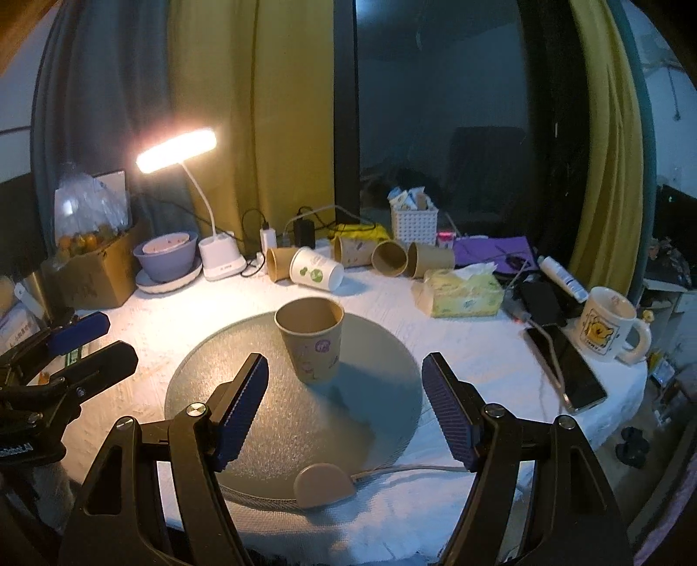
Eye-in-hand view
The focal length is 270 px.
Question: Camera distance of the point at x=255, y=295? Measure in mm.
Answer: 487 mm

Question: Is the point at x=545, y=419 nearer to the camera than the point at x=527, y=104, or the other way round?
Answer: the point at x=545, y=419

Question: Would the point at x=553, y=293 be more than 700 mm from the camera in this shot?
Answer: nope

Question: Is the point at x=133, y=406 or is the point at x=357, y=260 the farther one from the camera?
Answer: the point at x=357, y=260

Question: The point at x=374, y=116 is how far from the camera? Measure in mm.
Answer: 591 mm

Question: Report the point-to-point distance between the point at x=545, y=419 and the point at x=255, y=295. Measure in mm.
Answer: 498 mm

